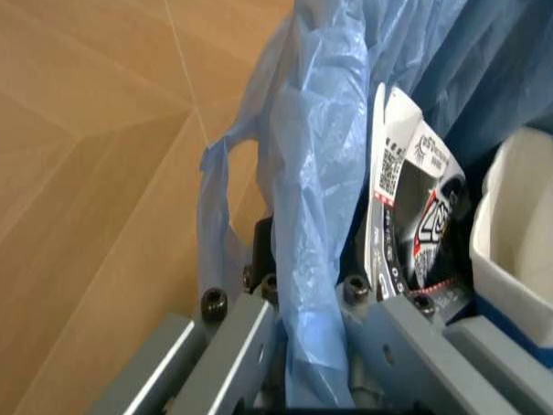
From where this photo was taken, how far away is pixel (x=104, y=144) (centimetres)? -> roughly 50.1 centimetres
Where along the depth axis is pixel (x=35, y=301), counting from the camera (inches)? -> roughly 15.3 inches
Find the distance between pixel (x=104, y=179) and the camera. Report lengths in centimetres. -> roughly 47.6 centimetres
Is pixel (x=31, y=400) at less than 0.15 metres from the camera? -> no
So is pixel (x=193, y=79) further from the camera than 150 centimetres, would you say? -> no
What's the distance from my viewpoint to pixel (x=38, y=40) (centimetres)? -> roughly 56.7 centimetres
